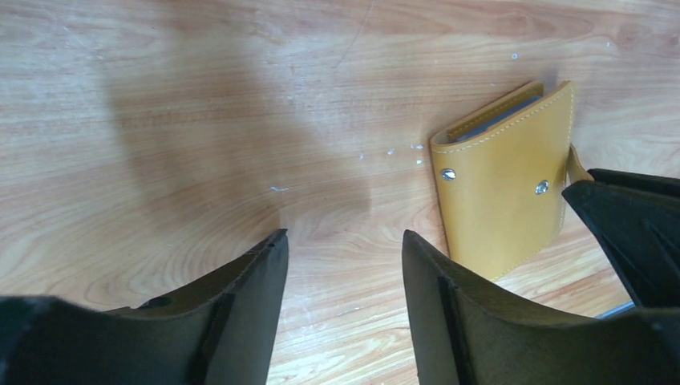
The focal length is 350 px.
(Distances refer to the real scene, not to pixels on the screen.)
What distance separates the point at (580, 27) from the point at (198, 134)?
0.189 m
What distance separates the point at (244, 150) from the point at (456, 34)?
0.100 m
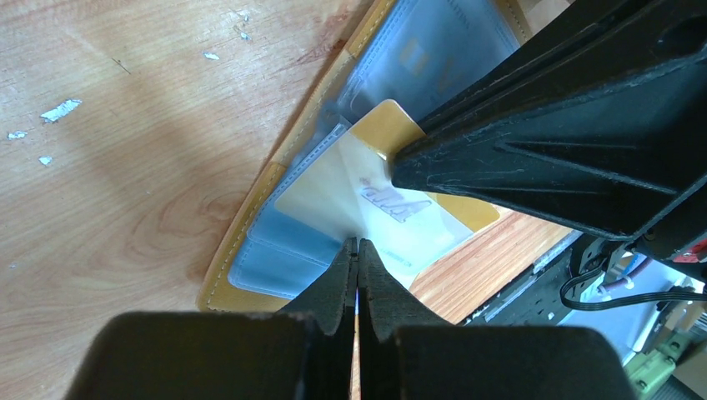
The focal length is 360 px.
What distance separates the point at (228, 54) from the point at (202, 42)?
0.007 m
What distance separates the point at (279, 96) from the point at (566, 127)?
0.085 m
